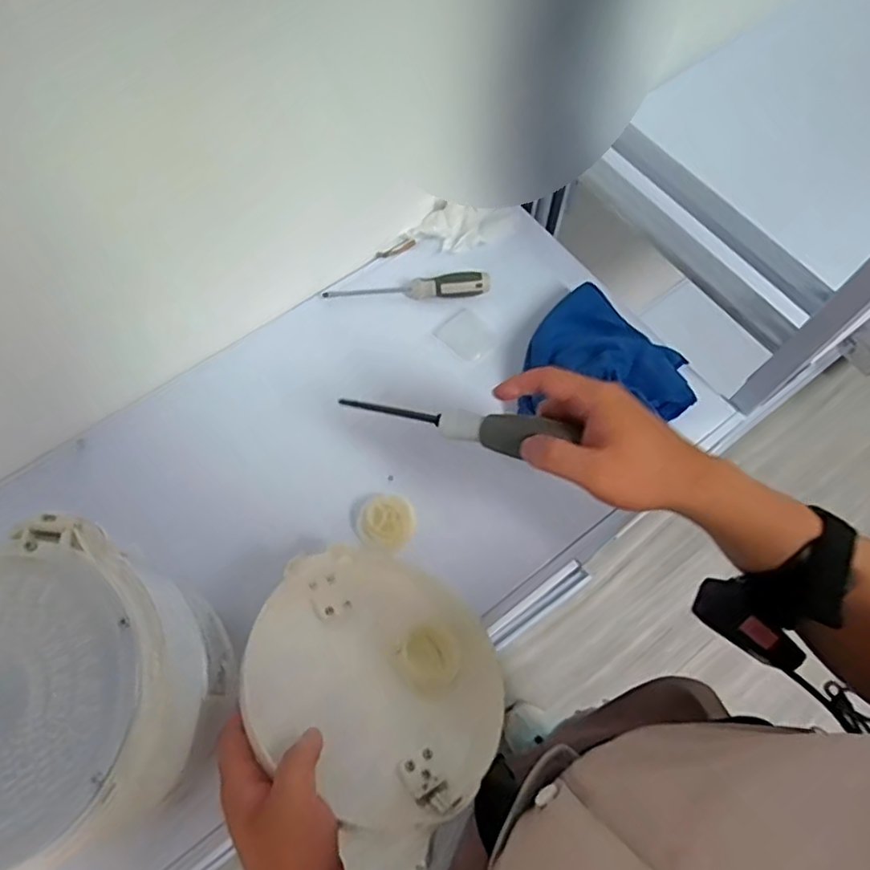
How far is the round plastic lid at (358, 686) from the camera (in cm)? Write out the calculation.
Edge pixels: (367, 546), (367, 829)
Physical size across the line of sight ≈ 22.2 cm
Size in pixels = 829 − 546 = 283 px
Focal length ≈ 620 px
Distance = focal length × physical size ÷ size in pixels = 620 × 22.2 ÷ 283 = 48.6 cm
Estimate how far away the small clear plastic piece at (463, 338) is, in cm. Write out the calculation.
Edge pixels: (448, 318), (484, 355)
Physical size across the line of sight ≈ 5.8 cm
Size in pixels = √((484 − 448)² + (355 − 318)²) = 52 px
Distance = focal length × physical size ÷ size in pixels = 620 × 5.8 ÷ 52 = 69.2 cm
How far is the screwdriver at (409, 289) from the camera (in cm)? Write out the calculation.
Edge pixels: (323, 292), (489, 282)
Physical size across the line of sight ≈ 19.0 cm
Size in pixels = √((489 − 323)² + (292 − 282)²) = 166 px
Distance = focal length × physical size ÷ size in pixels = 620 × 19.0 ÷ 166 = 71.0 cm
